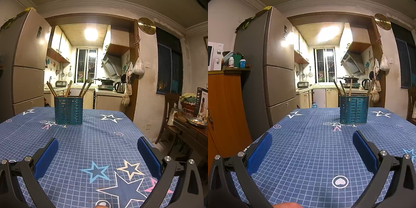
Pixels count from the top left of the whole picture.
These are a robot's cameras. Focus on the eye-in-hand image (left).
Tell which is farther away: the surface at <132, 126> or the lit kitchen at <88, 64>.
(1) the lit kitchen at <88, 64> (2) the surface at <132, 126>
(1) the lit kitchen at <88, 64>
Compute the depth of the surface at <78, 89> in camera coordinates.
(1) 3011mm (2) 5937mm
(1) 3011mm
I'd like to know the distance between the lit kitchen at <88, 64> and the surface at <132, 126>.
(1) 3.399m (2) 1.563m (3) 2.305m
(1) 3.399m
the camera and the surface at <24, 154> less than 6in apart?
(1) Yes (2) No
(2) No
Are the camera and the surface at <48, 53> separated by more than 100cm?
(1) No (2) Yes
(2) Yes
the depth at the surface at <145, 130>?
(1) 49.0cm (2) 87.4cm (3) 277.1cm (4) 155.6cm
(4) 155.6cm
